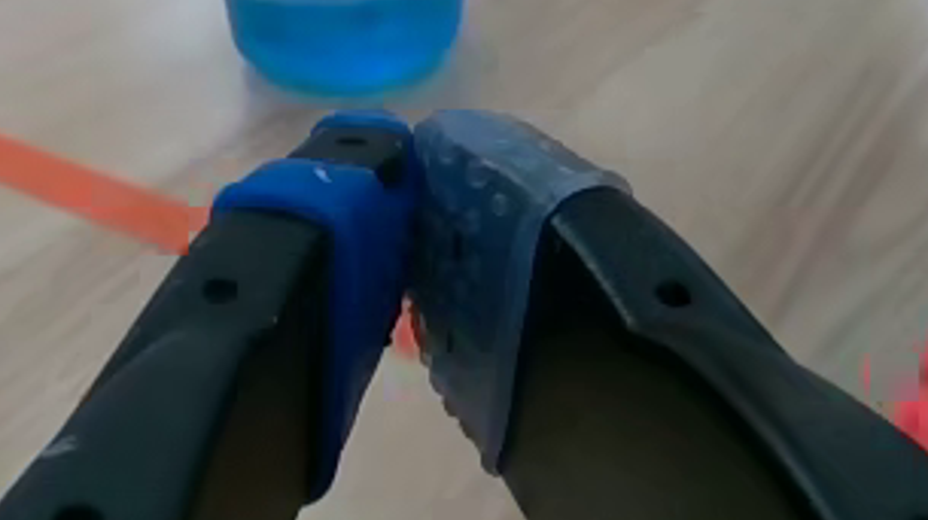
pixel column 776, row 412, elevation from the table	11.7 centimeters.
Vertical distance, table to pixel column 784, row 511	11.5 centimeters.
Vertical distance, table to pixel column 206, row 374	11.8 centimeters.
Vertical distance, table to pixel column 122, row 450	11.9 centimeters.
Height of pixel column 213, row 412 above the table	11.8 centimeters.
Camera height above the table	16.9 centimeters.
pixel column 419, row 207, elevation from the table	10.6 centimeters.
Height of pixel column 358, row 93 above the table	0.0 centimeters.
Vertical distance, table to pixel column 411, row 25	2.2 centimeters.
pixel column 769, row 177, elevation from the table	0.0 centimeters.
